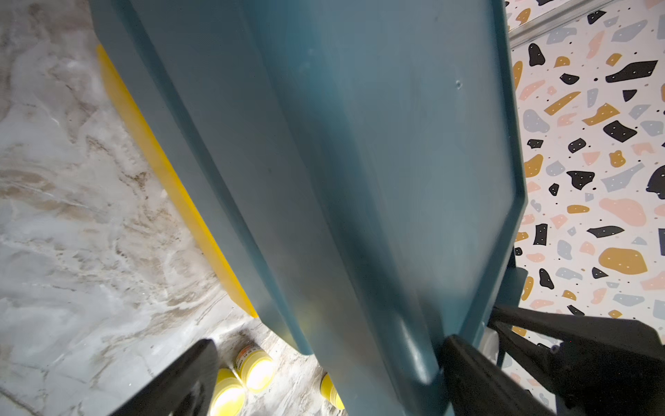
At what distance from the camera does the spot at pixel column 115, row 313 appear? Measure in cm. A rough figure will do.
19 cm

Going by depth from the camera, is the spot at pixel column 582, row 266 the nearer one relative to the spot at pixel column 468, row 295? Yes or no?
No

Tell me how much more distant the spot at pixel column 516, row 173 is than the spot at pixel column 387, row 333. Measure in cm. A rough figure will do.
11 cm

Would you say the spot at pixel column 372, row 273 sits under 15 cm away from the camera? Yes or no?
Yes

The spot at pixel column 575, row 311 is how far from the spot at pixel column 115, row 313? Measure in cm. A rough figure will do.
86 cm

